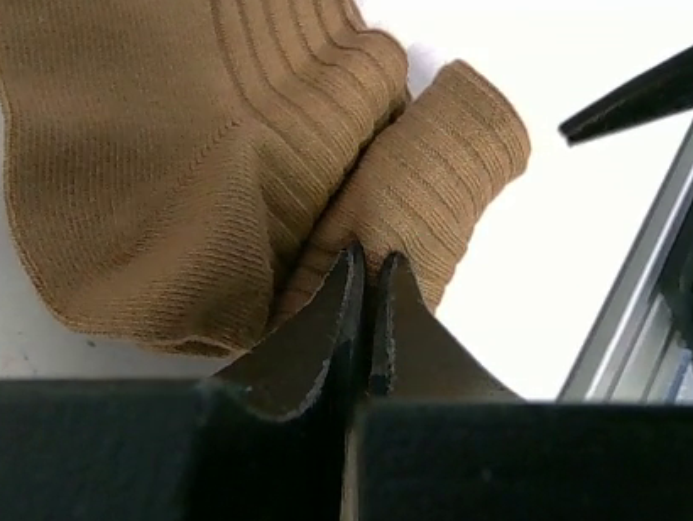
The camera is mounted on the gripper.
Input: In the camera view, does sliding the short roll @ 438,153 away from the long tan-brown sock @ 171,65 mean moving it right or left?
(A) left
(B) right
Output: (B)
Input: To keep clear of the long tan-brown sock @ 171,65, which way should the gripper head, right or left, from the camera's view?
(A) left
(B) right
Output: (B)
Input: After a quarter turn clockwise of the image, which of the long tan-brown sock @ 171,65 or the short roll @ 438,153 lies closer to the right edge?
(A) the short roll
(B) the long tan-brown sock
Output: (B)
